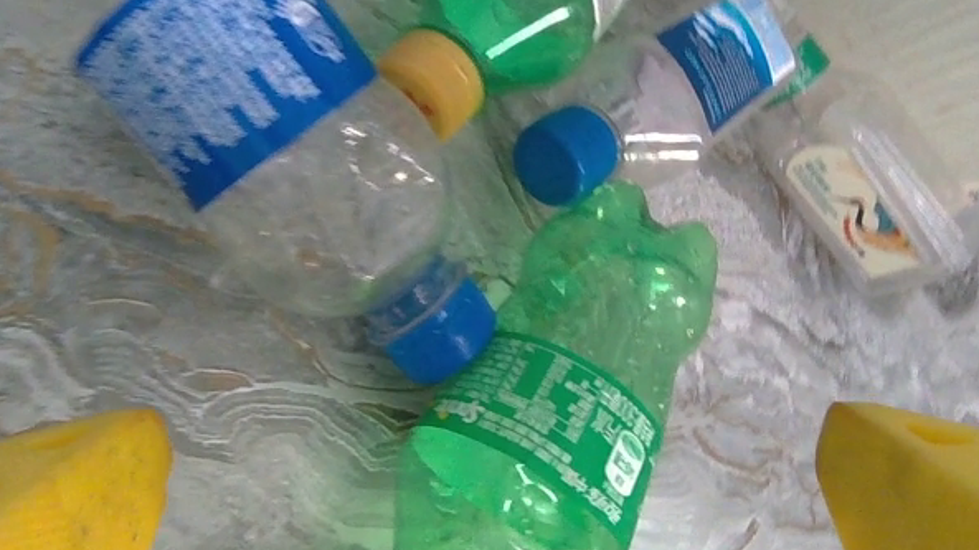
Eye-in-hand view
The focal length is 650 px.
Aligning with the bottles at (x=525, y=4). Lateral correction? Vertical correction?
[A] right 1.1cm, down 4.1cm
[B] right 1.1cm, up 4.1cm
B

Advance the TCP 22cm along its approach direction: would it remain short of the bottles at (x=525, y=4)?
[A] Yes
[B] No
B

